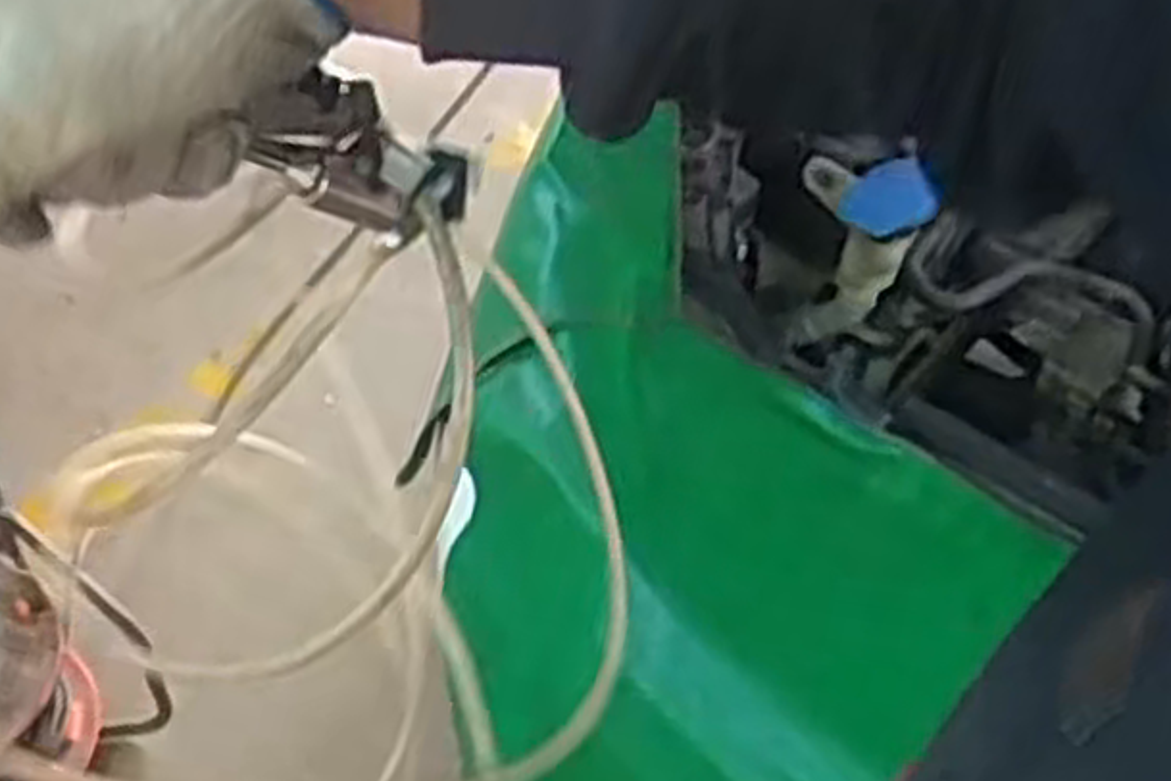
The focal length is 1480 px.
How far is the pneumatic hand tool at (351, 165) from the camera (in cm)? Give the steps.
Edges: (244, 155), (471, 155)
Actual size parallel to the image plane ≈ 8.2 cm
Size in the image = 471 − 244 = 227 px
Distance from the camera = focal length × actual size ÷ size in the image = 1480 × 8.2 ÷ 227 = 53.5 cm
